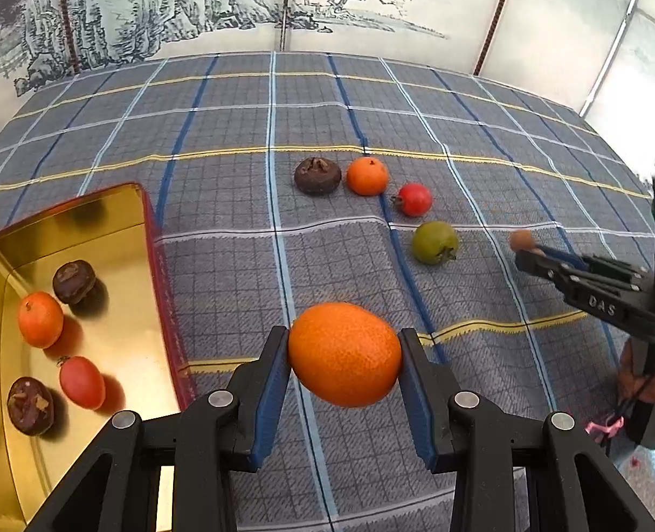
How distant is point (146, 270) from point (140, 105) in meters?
0.295

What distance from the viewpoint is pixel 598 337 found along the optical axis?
0.239 m

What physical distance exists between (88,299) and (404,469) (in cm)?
25.5

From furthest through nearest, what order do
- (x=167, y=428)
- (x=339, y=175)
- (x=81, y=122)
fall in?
(x=81, y=122), (x=339, y=175), (x=167, y=428)

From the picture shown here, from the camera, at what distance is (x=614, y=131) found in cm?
69.1

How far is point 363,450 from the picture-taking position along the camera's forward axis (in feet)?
0.589

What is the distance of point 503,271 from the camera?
0.273 metres

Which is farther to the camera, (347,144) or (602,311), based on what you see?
(347,144)

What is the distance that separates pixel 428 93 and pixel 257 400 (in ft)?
1.773

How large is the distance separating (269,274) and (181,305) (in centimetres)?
7.0

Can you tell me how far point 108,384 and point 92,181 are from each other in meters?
0.222

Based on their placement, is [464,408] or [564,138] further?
[564,138]

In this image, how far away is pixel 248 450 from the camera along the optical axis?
6.5 cm

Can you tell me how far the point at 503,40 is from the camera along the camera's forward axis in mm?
607

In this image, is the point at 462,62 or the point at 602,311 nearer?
the point at 602,311

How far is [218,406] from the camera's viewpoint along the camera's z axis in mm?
76

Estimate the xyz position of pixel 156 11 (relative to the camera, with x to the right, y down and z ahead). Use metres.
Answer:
(-0.361, -0.513, 0.459)

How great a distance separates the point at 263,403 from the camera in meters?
0.080

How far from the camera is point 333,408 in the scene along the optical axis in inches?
7.64

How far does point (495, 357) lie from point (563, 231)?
0.731 feet

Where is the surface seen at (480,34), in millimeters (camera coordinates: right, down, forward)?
(367, -560, 597)

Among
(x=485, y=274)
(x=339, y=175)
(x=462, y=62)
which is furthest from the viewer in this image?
(x=462, y=62)

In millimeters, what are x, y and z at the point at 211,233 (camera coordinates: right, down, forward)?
(-95, -26, 260)
